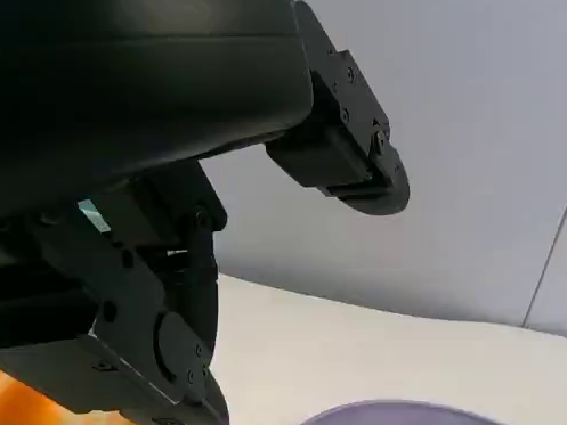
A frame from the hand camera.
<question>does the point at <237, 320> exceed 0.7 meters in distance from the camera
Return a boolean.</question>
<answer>False</answer>
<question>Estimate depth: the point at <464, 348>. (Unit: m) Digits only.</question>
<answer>0.416</answer>
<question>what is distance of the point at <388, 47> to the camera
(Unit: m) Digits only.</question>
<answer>0.446</answer>
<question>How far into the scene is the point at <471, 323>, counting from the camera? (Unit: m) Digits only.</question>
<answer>0.486</answer>
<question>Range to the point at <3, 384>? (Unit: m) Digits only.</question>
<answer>0.201</answer>
